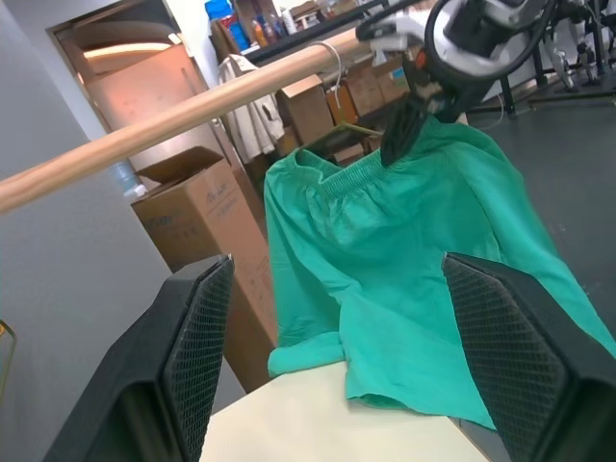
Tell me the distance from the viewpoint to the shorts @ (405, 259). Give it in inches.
Somewhere near 17.2 in.
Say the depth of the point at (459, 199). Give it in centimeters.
38.5 cm.
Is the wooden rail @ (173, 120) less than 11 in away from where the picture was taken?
No
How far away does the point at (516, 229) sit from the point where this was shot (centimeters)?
Roughly 33.6 cm from the viewpoint.
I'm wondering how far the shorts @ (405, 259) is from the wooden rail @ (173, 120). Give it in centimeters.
Around 28.9 cm, point to point.
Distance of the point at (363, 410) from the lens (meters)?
Somewhere near 0.372 m.
